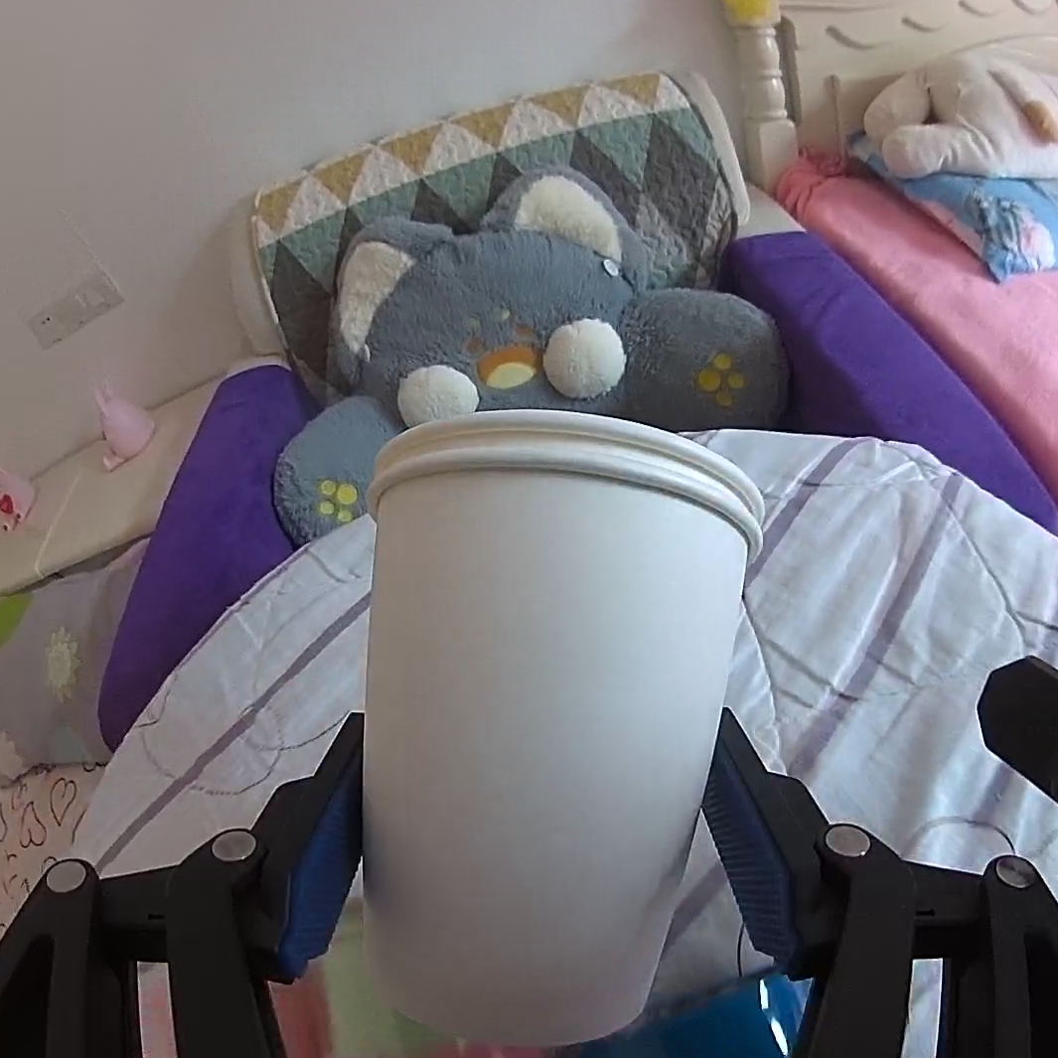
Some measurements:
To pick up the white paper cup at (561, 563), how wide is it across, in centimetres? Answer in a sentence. The white paper cup at (561, 563) is approximately 5.6 centimetres in width.
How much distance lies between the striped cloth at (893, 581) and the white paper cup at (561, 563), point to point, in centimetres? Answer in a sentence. The vector from the striped cloth at (893, 581) to the white paper cup at (561, 563) has a length of 18.9 centimetres.
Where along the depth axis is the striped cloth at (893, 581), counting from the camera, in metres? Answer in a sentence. From the viewpoint of this photo, the striped cloth at (893, 581) is 0.213 metres away.
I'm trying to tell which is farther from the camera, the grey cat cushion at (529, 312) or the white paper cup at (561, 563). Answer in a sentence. Checking the grey cat cushion at (529, 312) against the white paper cup at (561, 563), the farther from the camera turns out to be the grey cat cushion.
